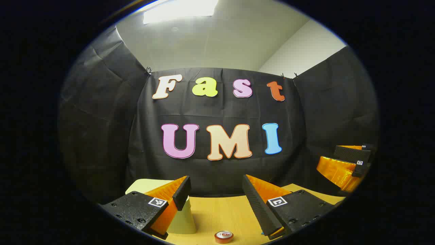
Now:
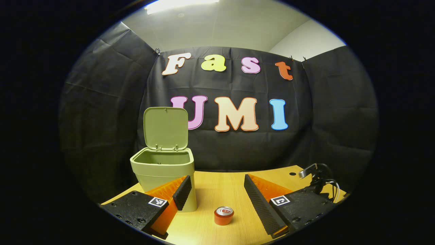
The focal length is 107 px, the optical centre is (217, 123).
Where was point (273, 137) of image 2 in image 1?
[267, 161]
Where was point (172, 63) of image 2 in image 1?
[163, 86]
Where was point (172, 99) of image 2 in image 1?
[162, 126]
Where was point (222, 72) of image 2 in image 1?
[214, 97]
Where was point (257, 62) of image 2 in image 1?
[248, 85]
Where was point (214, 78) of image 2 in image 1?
[205, 104]
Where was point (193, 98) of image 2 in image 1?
[185, 127]
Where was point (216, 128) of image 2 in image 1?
[209, 157]
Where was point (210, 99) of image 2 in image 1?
[201, 128]
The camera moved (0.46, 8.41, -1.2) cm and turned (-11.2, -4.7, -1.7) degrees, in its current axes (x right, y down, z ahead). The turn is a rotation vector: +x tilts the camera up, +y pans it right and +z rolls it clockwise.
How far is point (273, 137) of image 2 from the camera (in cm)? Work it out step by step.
Match in image 1: (267, 161)
Lens distortion: too large to triangulate
Depth: about 75.1 cm
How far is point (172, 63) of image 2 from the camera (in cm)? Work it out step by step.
Match in image 1: (163, 86)
Lens distortion: too large to triangulate
Depth: about 84.2 cm
